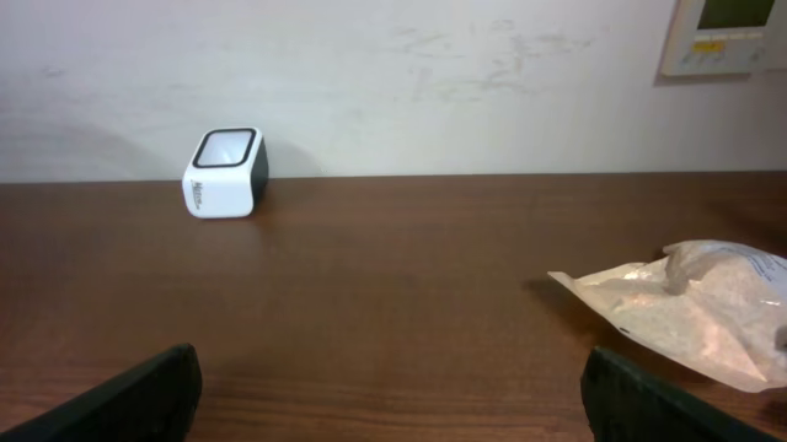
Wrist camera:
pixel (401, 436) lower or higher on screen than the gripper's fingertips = Lower.
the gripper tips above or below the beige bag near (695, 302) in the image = Below.
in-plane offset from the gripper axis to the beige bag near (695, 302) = 0.230 m to the right; 0.110 m down.
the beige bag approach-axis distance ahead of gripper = 0.176 m.
